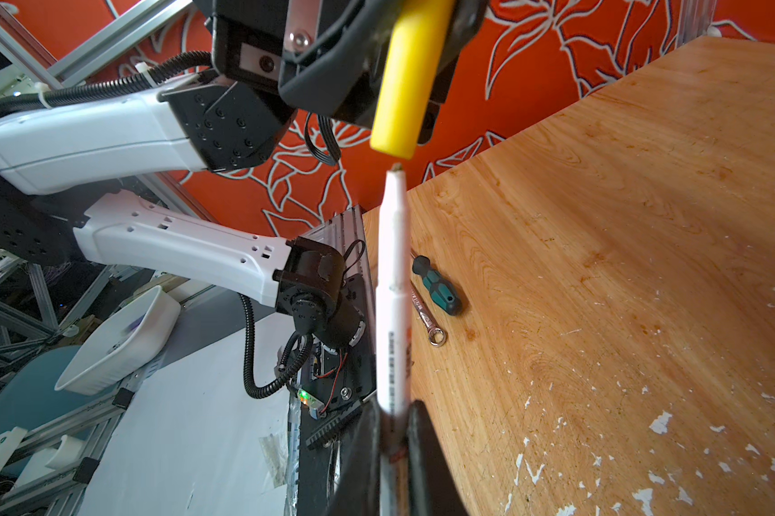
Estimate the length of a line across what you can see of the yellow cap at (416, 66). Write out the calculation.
Real size ≈ 1.1 cm
Edges: (387, 59), (436, 72)
Size in pixels = √((436 − 387)² + (72 − 59)²) = 51 px
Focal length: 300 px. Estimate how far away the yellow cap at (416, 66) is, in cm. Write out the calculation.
Distance from the camera = focal length × real size ÷ size in pixels = 300 × 1.1 ÷ 51 = 6.5 cm
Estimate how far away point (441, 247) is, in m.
0.485
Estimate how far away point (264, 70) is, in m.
0.127
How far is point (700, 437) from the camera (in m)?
0.231
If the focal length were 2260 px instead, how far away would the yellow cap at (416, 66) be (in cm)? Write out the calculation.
Distance from the camera = focal length × real size ÷ size in pixels = 2260 × 1.1 ÷ 51 = 48.7 cm
